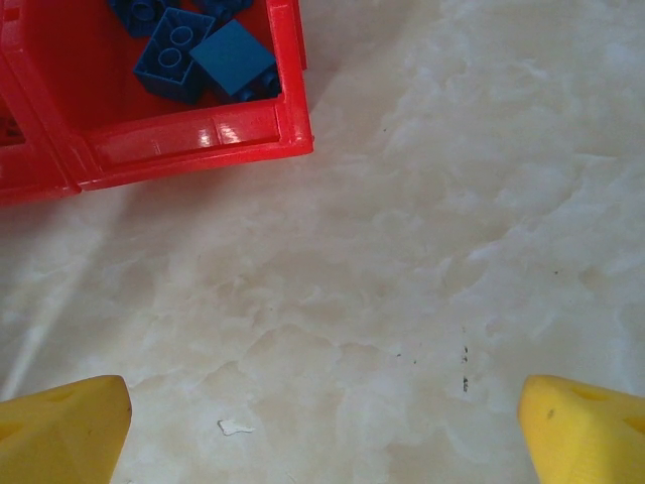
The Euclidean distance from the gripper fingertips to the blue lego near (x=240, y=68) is 176 millimetres.
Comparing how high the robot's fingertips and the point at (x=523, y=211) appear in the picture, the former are lower.
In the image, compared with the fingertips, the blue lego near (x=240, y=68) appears higher.
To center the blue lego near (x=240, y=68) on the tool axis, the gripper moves 43 millimetres to the left and 67 millimetres up.
